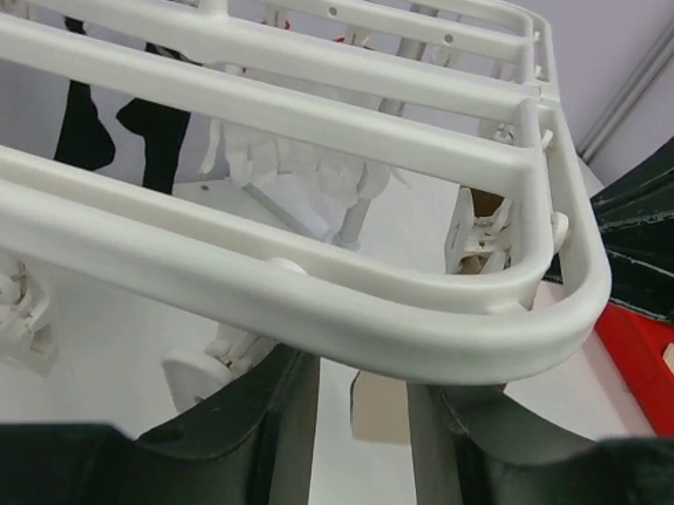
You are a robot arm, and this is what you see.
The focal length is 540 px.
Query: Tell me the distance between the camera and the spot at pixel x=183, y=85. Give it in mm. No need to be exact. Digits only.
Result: 194
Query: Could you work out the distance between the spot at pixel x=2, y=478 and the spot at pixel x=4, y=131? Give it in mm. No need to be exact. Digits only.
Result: 674
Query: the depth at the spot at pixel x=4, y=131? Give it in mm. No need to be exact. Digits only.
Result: 596
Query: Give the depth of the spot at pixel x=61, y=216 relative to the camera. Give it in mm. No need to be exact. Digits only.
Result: 109
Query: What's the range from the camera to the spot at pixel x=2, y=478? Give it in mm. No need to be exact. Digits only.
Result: 33
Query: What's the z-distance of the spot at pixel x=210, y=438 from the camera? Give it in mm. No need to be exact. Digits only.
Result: 72
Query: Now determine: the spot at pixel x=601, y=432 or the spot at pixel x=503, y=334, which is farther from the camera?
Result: spot at pixel x=601, y=432
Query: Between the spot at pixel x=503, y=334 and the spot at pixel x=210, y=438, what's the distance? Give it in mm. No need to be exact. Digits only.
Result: 56
